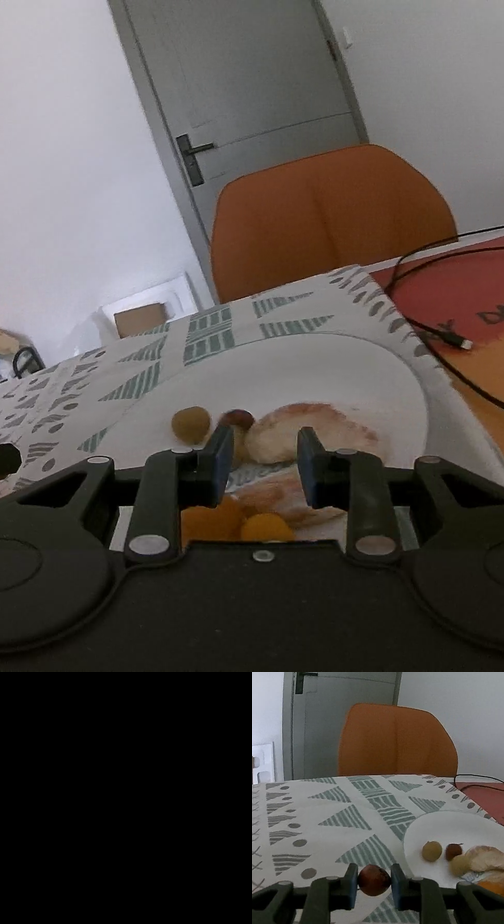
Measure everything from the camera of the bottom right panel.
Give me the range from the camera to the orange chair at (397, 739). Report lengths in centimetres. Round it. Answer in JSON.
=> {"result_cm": 79}
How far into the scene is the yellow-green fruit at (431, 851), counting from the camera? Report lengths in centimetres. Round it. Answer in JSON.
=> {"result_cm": 27}
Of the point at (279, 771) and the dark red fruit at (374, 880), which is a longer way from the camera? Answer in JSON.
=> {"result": "point at (279, 771)"}
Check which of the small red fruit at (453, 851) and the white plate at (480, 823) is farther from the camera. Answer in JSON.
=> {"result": "white plate"}
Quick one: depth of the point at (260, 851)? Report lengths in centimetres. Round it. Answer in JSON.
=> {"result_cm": 24}
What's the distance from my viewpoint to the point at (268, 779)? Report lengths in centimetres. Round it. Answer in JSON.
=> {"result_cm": 150}
